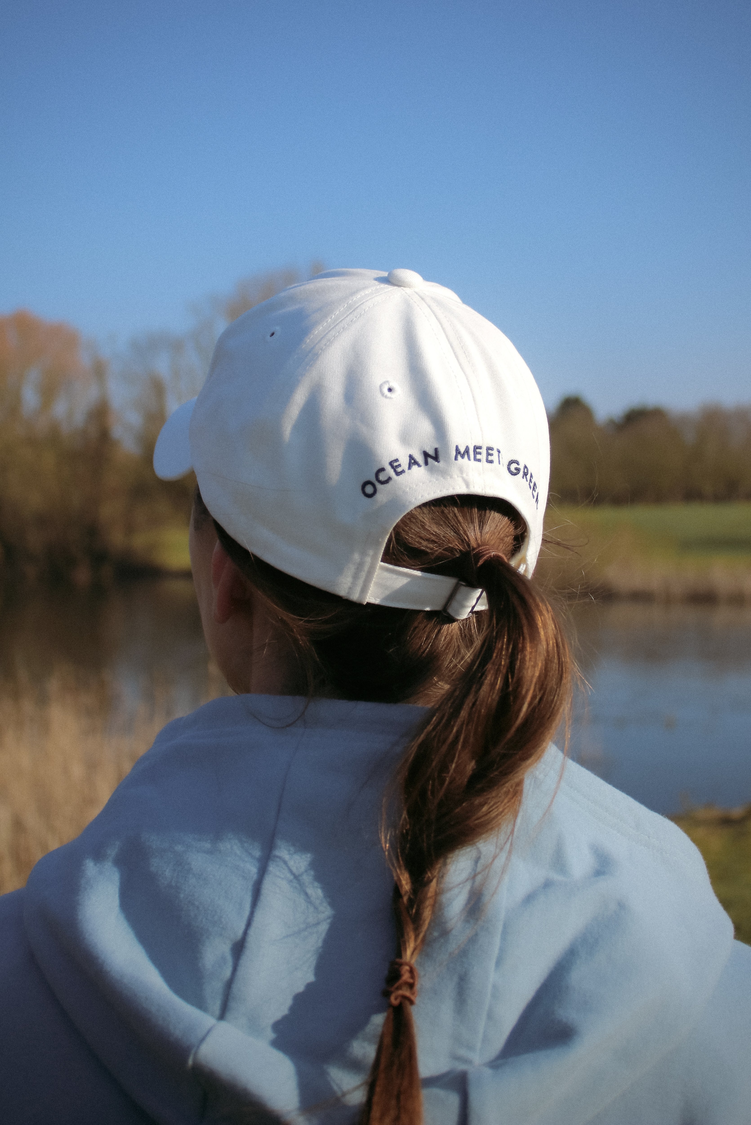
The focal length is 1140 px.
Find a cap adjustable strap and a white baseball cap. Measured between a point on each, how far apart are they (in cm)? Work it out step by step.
Cap adjustable strap: pixel (424, 592), depth ≈ 56.8 cm
White baseball cap: pixel (360, 431), depth ≈ 56.0 cm
Gap in the image plane ≈ 8.6 cm
Depth gap = 56.8 - 56.0 = 0.8 cm
Distance = √(gap in the image plane² + depth gap²) = √(8.6² + 0.8²) = 8.6 cm
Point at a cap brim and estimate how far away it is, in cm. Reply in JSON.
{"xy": [174, 444], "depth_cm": 68.6}
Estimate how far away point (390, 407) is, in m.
0.564
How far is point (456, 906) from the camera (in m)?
0.515
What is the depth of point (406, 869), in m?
0.514
